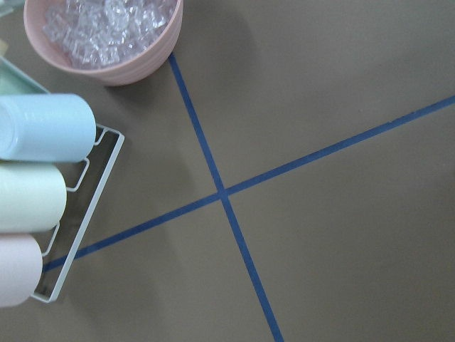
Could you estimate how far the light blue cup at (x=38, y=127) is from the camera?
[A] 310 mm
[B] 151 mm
[A]

